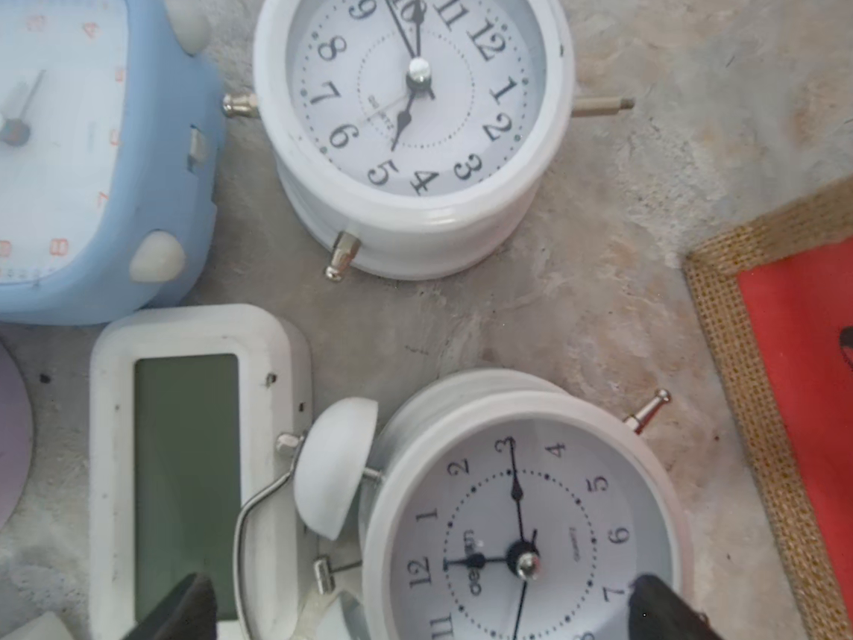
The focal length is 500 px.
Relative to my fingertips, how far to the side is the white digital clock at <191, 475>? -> Roughly 63 millimetres to the left for the white digital clock at <191, 475>.
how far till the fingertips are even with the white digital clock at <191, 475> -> 37 millimetres more.
